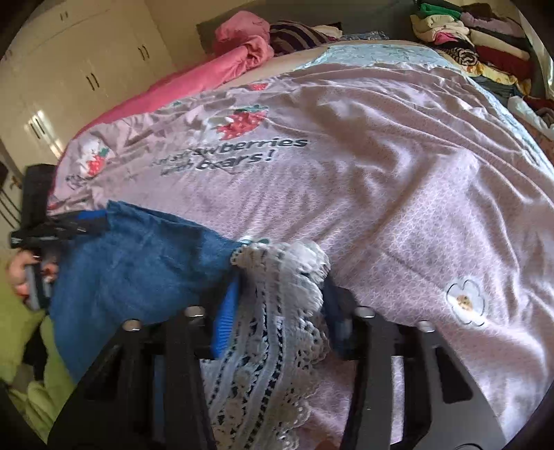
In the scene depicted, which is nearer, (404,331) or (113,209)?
(404,331)

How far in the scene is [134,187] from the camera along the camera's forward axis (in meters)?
0.296

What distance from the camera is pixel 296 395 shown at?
2.89 inches

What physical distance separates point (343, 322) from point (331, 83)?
1.346 feet

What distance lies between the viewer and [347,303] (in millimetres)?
81

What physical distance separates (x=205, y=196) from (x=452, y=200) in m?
0.216

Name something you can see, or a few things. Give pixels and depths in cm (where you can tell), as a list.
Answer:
- pink blanket (242, 45): 80.1 cm
- green sleeve (21, 329)
- pants (139, 270): 15.3 cm

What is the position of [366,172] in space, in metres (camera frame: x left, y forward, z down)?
(-0.071, 0.154, -0.038)

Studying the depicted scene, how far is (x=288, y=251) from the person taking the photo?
3.84 inches

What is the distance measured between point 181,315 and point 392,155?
18.2 cm

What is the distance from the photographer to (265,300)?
9.7 cm

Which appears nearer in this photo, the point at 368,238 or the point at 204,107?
the point at 368,238

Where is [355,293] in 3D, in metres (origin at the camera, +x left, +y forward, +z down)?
(-0.041, 0.100, 0.037)

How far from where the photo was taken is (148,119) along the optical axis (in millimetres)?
531

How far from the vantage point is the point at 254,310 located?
99 mm

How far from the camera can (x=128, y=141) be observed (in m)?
0.508

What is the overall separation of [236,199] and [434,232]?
161 millimetres

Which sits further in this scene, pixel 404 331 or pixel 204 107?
pixel 204 107
